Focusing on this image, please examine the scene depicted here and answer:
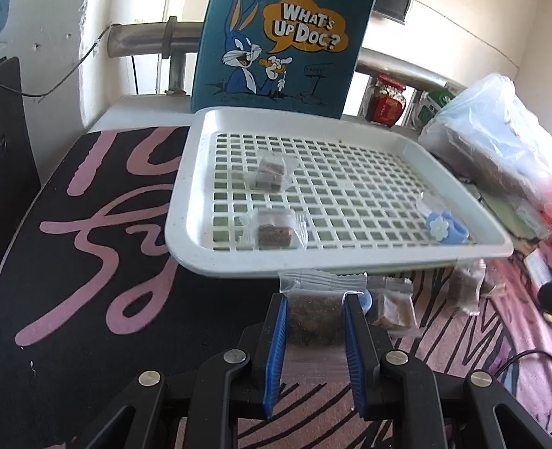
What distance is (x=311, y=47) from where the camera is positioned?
0.386 meters

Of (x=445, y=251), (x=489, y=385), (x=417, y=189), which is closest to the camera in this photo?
(x=489, y=385)

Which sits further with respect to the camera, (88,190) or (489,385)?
(88,190)

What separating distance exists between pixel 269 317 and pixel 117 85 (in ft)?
1.847

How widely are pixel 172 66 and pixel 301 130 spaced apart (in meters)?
0.293

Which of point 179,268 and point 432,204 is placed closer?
point 179,268

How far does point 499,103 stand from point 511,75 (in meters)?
2.330

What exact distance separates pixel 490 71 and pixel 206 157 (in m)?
2.465

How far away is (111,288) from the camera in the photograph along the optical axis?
0.159 m

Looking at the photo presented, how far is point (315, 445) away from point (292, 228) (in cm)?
13.3

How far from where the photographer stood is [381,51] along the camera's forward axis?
1415 mm

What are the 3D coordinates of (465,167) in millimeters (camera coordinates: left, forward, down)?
(-324, 406, -102)

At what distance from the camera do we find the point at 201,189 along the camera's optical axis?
0.228m

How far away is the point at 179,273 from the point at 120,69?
50.4 centimetres

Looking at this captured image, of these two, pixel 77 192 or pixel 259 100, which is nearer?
pixel 77 192

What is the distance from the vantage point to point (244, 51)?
37.4 centimetres

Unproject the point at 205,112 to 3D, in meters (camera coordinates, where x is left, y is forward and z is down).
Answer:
(0.085, 0.308, -0.129)

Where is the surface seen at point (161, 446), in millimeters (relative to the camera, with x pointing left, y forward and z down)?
(31, 50, 54)

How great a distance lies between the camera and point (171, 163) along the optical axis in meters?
0.278

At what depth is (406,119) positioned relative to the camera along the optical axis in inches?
23.16

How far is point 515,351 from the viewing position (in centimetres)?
15.6

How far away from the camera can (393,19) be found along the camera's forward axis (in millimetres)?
1227

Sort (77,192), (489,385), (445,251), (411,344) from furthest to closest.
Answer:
(77,192), (445,251), (411,344), (489,385)
